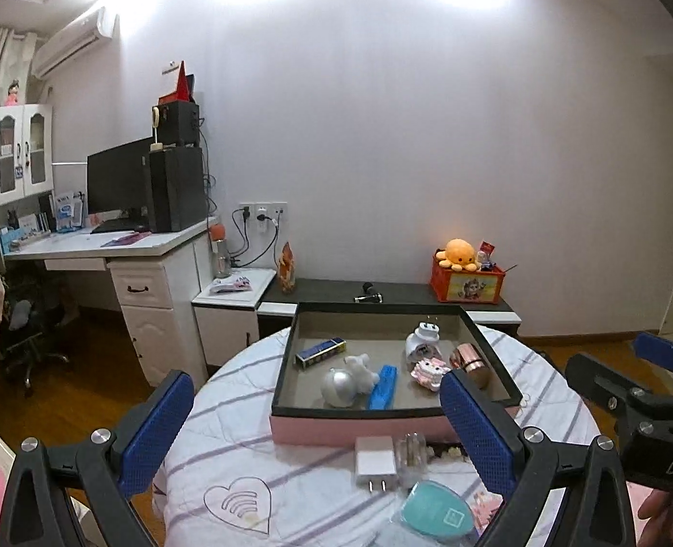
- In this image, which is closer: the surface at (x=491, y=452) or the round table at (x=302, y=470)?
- the surface at (x=491, y=452)
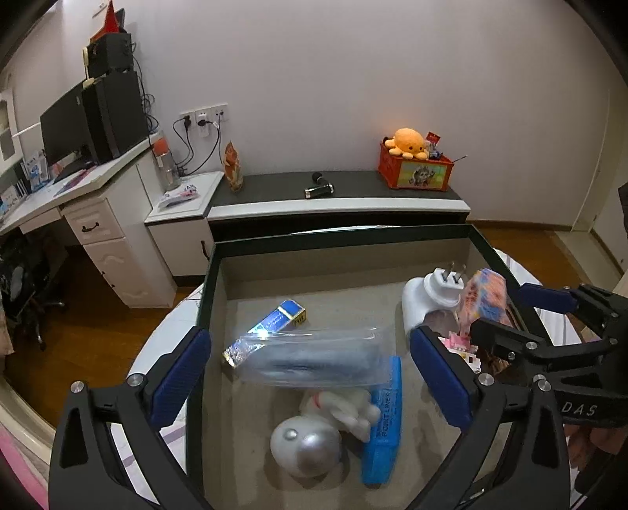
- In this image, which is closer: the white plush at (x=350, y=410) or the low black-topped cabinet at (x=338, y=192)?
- the white plush
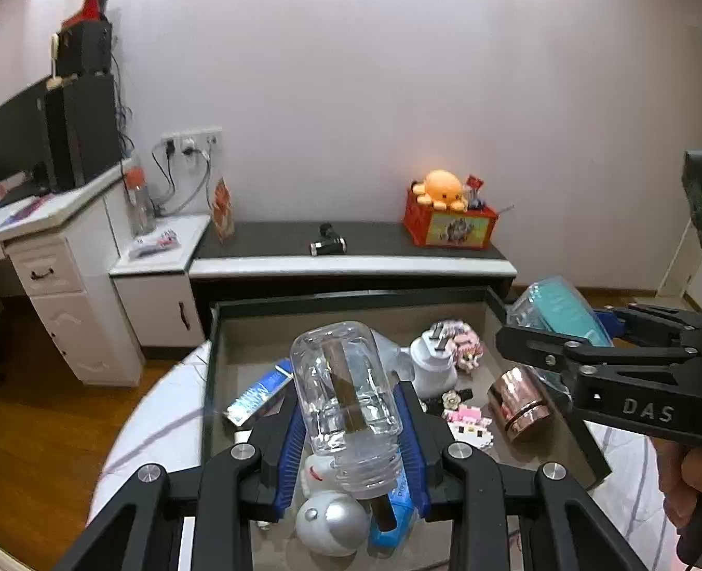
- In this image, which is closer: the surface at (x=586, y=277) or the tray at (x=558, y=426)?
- the tray at (x=558, y=426)
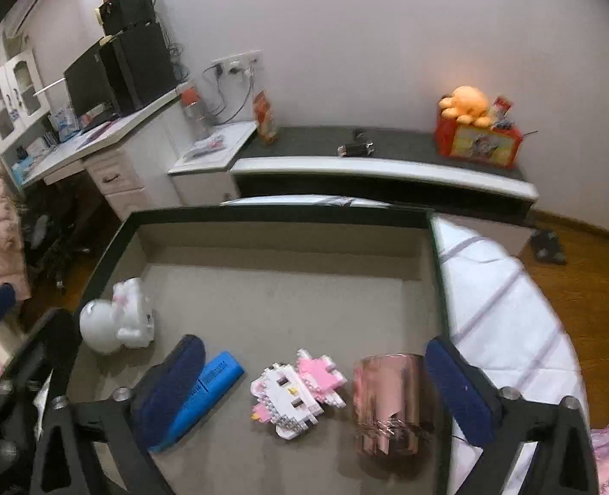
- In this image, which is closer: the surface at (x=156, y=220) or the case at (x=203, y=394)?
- the case at (x=203, y=394)
